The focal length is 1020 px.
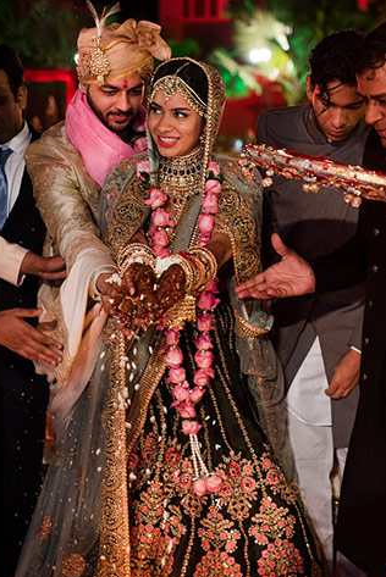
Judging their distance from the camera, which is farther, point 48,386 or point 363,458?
point 48,386

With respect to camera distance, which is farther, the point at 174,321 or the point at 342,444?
the point at 342,444

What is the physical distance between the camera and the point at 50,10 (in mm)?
25620

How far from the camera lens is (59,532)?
3.74 m

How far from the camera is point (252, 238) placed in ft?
12.0

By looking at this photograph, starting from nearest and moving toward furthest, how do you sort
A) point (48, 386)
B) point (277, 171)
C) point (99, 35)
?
point (277, 171)
point (99, 35)
point (48, 386)

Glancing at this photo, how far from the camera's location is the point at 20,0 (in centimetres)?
2604

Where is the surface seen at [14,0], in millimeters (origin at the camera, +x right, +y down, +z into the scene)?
(-4456, -7165, 25895)

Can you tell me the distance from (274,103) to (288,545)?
115 feet

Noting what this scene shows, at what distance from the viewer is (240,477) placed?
3.51m

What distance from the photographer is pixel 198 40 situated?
45393mm

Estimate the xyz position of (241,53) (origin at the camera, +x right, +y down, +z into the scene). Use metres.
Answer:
(1.64, -7.96, 35.02)

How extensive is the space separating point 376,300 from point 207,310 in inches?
24.1

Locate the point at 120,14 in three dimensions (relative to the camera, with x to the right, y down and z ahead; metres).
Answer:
(-0.29, -1.11, 4.20)

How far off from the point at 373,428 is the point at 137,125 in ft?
4.98

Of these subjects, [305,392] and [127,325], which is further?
[305,392]

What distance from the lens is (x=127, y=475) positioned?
357cm

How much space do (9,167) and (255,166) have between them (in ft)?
4.95

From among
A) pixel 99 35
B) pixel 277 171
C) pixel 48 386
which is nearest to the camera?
pixel 277 171

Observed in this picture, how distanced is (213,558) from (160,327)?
817 mm

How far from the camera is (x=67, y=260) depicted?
374 cm

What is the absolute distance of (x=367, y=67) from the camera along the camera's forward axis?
3.50 meters

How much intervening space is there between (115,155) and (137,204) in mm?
432
